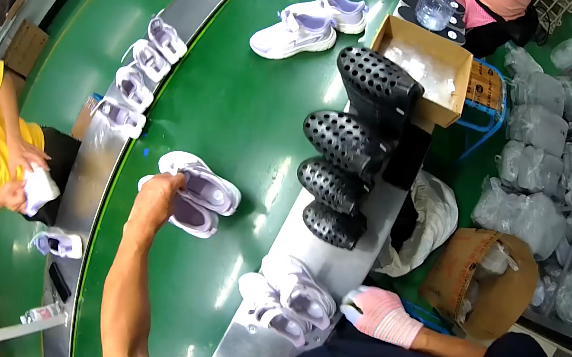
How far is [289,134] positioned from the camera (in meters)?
0.731

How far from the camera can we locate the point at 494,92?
730 mm

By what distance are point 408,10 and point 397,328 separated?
794 millimetres

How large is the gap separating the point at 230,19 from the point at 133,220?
75.7 centimetres

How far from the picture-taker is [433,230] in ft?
3.443

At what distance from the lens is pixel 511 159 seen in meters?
1.005

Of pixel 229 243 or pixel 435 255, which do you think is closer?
pixel 229 243

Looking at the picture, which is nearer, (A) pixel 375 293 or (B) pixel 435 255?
(A) pixel 375 293

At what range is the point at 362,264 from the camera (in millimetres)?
596

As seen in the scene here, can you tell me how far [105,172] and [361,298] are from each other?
847mm

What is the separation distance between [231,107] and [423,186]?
897mm

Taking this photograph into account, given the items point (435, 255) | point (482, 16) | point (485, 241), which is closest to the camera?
point (482, 16)

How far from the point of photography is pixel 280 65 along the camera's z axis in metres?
0.730

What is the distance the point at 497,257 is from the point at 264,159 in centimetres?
114.2

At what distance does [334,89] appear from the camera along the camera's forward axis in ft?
2.399

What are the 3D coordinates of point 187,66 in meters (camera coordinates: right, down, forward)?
(-0.330, -0.367, 0.782)

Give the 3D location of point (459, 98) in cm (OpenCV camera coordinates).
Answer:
(43.1, -20.0, 53.9)

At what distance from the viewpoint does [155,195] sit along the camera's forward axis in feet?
1.363

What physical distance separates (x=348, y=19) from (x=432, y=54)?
0.268 meters

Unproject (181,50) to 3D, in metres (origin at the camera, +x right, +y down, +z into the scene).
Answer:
(-0.340, -0.402, 0.725)

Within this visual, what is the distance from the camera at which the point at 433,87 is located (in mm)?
607

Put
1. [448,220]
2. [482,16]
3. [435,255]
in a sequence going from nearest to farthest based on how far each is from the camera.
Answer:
[482,16]
[448,220]
[435,255]

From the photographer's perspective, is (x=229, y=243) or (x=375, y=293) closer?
(x=375, y=293)
